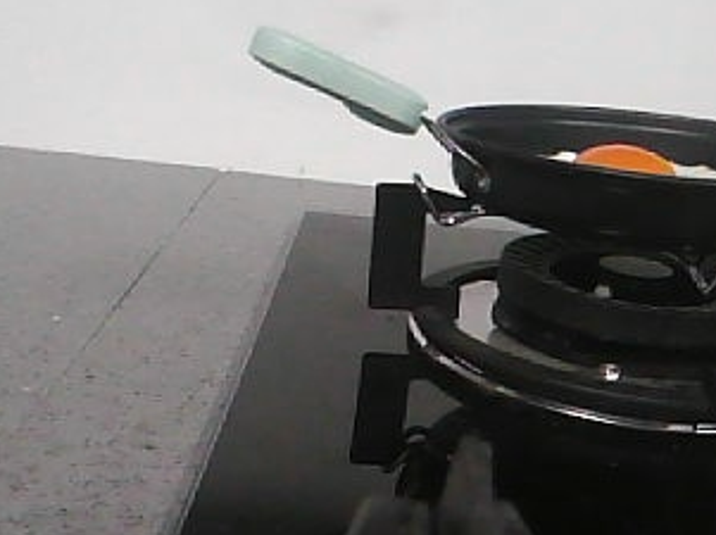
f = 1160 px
Estimate how far from the lens the point at x=641, y=215 is. approx. 38.1 cm
Tell me how far into the scene the point at x=98, y=82 sits, measured from the camera. approx. 73.4 cm
I'd like the distance from the camera to the point at x=317, y=158. approx. 74.3 cm
Between the point at x=641, y=215 and the point at x=505, y=184, what's the distance? approx. 5.1 cm
In the actual world, the point at x=98, y=82 is how far from the point at x=317, y=158? approx. 13.9 cm
Is it more than 20 cm from the camera to the point at x=36, y=334? yep
